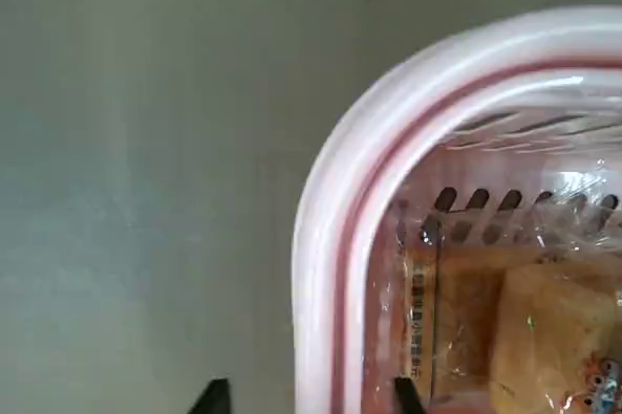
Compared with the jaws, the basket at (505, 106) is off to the right.
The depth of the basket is 8 cm.
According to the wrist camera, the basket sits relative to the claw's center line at 9 cm up.
